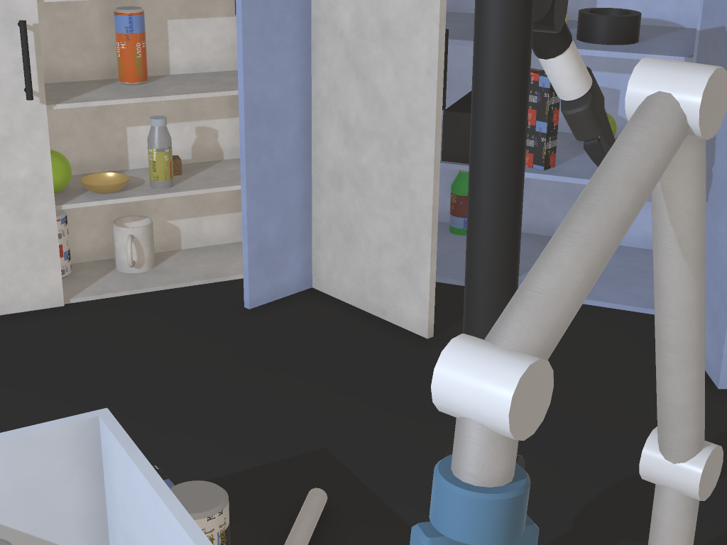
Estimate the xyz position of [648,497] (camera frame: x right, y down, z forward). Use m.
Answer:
(0.365, 0.288, 1.439)

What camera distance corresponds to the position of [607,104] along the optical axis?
221.8 cm

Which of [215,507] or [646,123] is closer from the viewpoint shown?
[646,123]

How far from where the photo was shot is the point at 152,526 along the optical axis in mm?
1064

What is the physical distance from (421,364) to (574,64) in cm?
59.0

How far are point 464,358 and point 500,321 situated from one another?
0.05m

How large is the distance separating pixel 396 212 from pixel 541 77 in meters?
0.36

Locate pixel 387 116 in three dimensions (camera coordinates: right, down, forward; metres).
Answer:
(0.039, -0.253, 1.825)

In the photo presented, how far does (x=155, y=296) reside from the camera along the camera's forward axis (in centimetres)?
204.1

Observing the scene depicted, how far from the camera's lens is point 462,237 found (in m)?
2.34

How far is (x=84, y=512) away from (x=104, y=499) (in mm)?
24

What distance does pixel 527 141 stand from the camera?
2009mm

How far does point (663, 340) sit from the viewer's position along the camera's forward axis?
109.1cm

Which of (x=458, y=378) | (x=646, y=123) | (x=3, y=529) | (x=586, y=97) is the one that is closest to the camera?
(x=458, y=378)

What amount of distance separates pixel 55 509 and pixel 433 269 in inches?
32.83

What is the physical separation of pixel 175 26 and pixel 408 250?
64.3 cm

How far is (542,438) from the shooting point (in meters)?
1.58

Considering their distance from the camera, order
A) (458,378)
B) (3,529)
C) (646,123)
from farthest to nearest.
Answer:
(3,529) > (646,123) > (458,378)

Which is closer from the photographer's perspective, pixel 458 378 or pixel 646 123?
pixel 458 378

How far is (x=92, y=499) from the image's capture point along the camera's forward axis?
1.20m

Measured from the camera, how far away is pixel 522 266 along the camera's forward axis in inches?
85.99

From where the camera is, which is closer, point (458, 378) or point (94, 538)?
point (458, 378)

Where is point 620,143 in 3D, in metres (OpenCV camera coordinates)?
(0.209, -0.105, 0.918)
